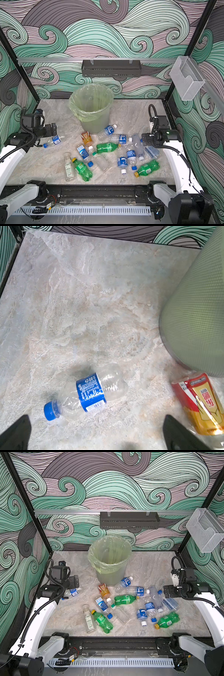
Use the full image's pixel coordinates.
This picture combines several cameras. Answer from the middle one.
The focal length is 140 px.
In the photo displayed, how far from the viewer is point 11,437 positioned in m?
0.066

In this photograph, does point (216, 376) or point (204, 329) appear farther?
point (216, 376)

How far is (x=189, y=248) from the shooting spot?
477 mm

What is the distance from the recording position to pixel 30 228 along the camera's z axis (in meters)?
0.452

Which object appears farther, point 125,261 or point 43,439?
point 125,261

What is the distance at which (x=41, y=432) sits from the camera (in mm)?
263

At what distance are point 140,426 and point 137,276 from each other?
350mm

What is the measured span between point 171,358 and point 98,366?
6.74 inches

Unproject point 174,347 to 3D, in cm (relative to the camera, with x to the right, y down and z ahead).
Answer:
(13.1, 2.0, 32.5)

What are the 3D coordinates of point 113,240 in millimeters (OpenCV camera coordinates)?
(0, -286, 453)

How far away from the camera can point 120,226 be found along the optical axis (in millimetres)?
451

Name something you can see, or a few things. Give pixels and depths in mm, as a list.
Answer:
- marble-look tabletop (72, 296): 371 mm

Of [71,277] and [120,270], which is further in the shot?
[120,270]

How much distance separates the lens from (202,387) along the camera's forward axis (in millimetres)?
275

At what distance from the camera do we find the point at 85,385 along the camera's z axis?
9.91 inches

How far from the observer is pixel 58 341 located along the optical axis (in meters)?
0.326

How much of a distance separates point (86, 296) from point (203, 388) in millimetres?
315

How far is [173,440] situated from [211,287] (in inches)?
7.62
